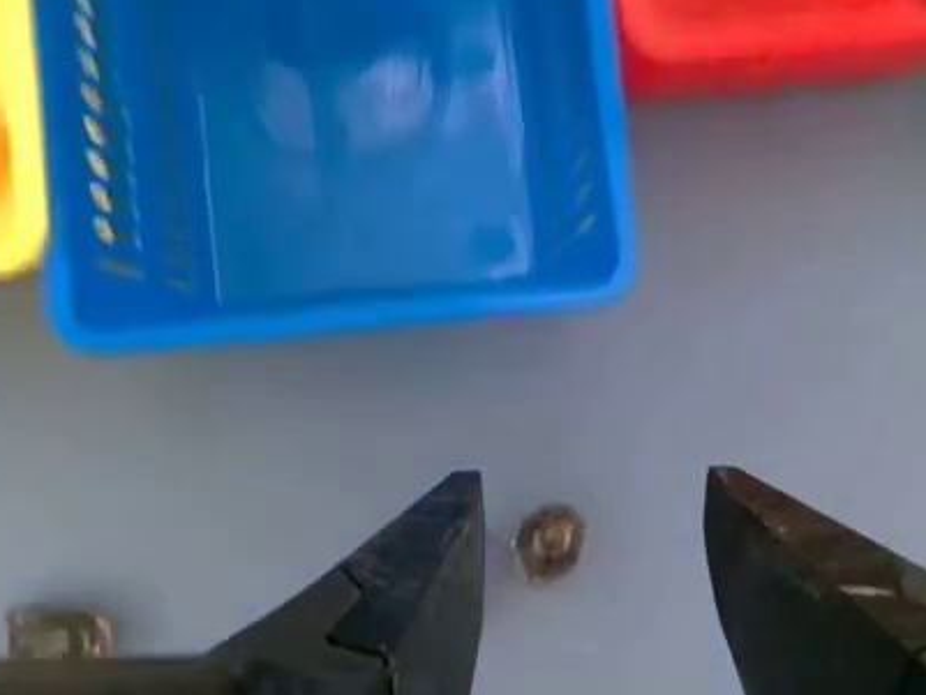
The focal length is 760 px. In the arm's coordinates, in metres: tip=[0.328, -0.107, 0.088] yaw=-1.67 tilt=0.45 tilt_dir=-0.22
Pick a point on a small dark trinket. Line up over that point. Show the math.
Small dark trinket: pixel (548, 541)
Where the gripper would land: (537, 488)
Offset right in the image ≈ 0.002 m
Offset up in the image ≈ -0.013 m
Image right, in the arm's axes = (cos(yaw), sin(yaw)) = (cos(-1.67), sin(-1.67)) = (-0.099, -0.995)
Image up, in the arm's axes = (-sin(yaw), cos(yaw)) = (0.995, -0.099)
Move = offset right × image right + offset up × image up = 0.002 × (-0.099, -0.995) + (-0.013) × (0.995, -0.099) = (-0.013, -0.001) m
New position = tip + move = (0.328, -0.107) + (-0.013, -0.001) = (0.315, -0.108) m
Distance to move = √((-0.013)² + (-0.001)²) = 0.013 m
Lined up already (within 0.02 m)? 0.013 < 0.02, so yes
